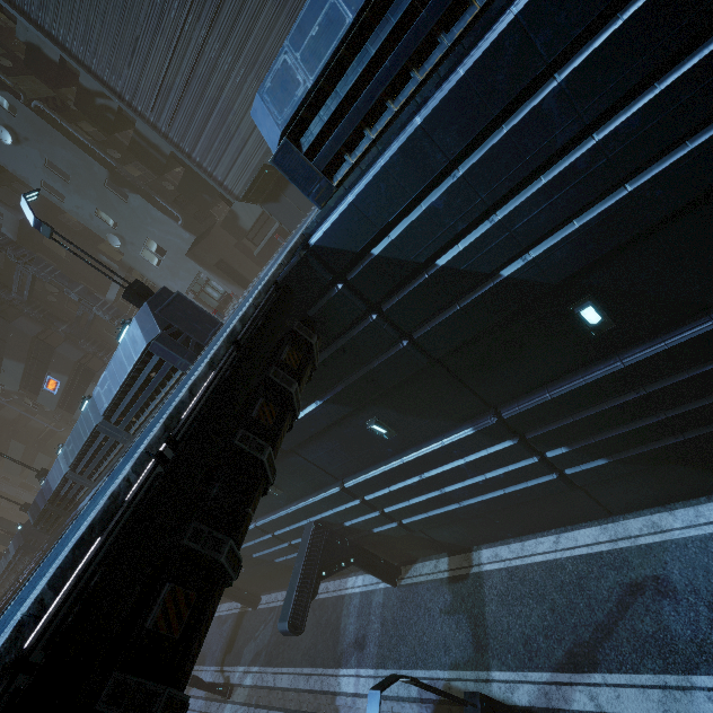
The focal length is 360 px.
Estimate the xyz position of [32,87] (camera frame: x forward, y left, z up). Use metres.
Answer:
(19.12, 17.18, 14.26)

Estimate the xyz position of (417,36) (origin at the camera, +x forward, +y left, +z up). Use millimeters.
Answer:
(4874, -830, 4320)

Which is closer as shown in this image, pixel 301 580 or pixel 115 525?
pixel 115 525

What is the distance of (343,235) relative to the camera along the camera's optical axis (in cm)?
641

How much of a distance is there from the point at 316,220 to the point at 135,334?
6829 mm

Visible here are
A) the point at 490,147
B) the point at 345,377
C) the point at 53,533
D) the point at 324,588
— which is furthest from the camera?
the point at 53,533

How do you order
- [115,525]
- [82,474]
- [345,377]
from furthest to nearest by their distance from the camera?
1. [82,474]
2. [345,377]
3. [115,525]

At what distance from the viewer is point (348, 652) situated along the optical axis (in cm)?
1531

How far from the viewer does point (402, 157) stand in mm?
5453

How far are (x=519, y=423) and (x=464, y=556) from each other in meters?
8.01

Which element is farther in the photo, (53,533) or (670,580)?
(53,533)

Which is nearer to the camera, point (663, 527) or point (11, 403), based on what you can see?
point (663, 527)

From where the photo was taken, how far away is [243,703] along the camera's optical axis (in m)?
18.3

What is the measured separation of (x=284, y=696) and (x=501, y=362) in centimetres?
1873

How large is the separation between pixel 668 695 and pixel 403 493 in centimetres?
728

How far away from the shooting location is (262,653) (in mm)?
19487

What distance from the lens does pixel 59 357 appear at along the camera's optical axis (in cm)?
2628

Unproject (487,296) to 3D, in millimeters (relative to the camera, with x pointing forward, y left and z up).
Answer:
(6691, -2436, 1120)

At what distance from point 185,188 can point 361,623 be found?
2428cm

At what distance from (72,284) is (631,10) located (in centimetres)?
2872

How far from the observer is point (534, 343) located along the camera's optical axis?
24.4 ft

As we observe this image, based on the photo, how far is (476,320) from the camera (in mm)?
7078

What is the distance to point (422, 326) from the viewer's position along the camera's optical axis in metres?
7.49
